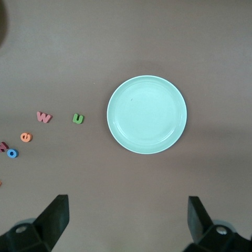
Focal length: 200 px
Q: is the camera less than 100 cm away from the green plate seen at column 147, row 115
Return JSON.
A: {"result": true}
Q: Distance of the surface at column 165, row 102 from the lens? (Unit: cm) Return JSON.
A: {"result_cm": 51.0}
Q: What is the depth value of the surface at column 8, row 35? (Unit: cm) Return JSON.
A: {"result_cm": 52.0}
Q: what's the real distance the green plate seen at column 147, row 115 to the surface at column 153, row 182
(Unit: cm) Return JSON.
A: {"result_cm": 19.4}
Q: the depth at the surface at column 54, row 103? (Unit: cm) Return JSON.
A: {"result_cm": 54.6}
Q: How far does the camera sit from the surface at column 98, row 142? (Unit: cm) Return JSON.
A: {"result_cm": 55.8}
